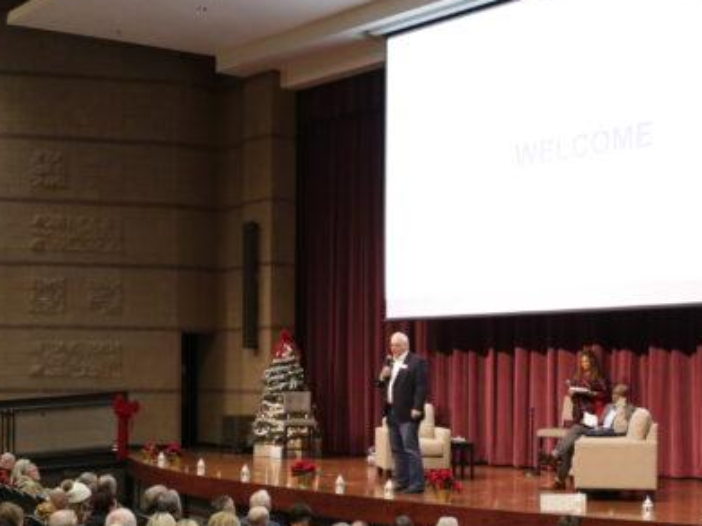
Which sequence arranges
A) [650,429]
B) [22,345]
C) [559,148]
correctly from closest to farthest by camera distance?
[650,429] → [559,148] → [22,345]

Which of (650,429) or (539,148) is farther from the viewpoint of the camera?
(539,148)

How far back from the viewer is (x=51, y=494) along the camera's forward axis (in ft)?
29.6

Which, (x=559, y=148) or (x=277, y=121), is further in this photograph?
(x=277, y=121)

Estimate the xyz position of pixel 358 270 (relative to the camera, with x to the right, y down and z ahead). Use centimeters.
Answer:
(8, 9, 1633)

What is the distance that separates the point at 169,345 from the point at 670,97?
7.79 m

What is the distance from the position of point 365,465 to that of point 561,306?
9.67 feet

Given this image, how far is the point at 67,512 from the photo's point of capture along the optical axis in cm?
609

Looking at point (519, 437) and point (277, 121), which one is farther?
point (277, 121)

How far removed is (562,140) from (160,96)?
21.3ft

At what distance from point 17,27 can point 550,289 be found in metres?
7.99

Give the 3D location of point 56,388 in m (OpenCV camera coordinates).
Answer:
(-3.63, 1.54, 16.76)

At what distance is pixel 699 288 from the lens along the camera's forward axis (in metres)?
11.6

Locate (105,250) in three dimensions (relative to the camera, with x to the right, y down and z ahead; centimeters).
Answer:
(-308, -15, 1722)

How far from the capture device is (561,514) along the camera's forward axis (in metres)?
9.49

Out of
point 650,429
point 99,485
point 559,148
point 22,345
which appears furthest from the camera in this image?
point 22,345

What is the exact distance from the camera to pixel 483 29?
13870mm

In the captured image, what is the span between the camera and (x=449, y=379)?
1507 centimetres

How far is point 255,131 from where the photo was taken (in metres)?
17.3

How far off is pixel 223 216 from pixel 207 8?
3359 mm

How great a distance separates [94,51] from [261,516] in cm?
1073

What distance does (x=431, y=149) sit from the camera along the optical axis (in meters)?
14.3

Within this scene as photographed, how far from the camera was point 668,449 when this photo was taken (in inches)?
505
